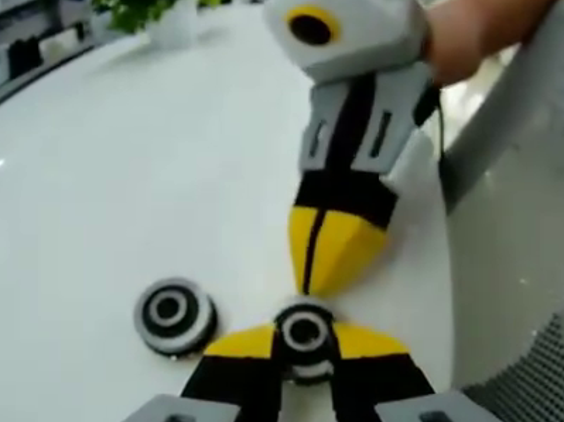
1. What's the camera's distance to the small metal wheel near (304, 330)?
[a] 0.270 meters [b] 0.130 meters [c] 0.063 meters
[b] 0.130 meters
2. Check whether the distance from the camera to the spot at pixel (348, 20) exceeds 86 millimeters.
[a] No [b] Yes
[b] Yes
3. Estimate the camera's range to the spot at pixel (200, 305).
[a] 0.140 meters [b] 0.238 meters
[a] 0.140 meters
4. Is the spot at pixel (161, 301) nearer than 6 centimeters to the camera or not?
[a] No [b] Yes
[a] No
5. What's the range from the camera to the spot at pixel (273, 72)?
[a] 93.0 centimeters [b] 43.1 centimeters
[b] 43.1 centimeters
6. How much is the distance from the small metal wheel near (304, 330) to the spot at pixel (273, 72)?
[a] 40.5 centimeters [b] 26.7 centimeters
[a] 40.5 centimeters
